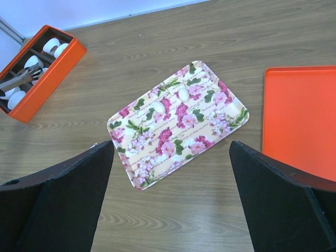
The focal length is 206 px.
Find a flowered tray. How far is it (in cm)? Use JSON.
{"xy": [210, 110], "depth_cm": 47.2}
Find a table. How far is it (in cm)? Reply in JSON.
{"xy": [210, 42], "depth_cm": 55.3}
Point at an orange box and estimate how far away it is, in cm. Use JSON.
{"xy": [52, 86], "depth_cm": 66.2}
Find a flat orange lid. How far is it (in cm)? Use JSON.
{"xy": [300, 115], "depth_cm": 41.0}
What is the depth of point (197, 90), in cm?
50.3
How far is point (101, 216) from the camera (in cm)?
45.6
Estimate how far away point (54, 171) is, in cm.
9.1
